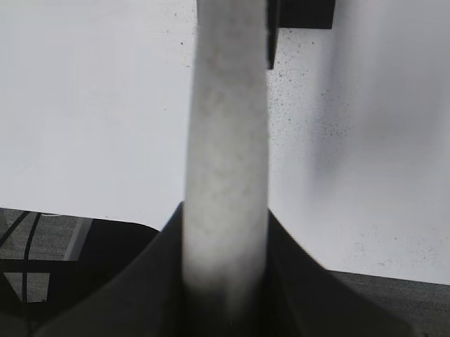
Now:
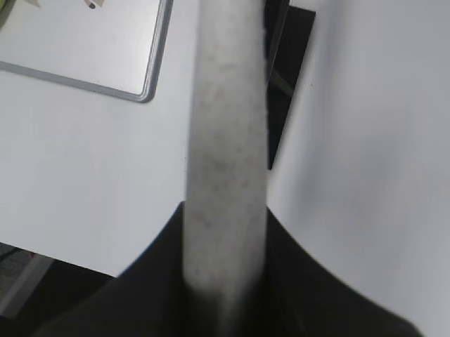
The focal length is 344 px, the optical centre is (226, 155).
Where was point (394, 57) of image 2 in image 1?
out of view
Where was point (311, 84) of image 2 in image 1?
out of view
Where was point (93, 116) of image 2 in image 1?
[24, 10]
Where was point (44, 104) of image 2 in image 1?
out of view
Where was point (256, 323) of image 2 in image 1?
on the gripper
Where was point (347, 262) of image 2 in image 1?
out of view
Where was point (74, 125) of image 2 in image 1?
[4, 32]
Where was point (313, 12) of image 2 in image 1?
out of view
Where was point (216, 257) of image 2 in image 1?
moved
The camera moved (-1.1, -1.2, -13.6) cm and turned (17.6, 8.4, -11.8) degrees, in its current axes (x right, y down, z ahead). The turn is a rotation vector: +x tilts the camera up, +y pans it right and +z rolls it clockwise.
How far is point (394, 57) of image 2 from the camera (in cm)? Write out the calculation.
Same point in image 1: out of view, so can't triangulate
Depth by eye ≈ 33.1 cm
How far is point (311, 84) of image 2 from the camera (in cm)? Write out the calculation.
Same point in image 1: out of view, so can't triangulate
Depth by eye ≈ 34.1 cm
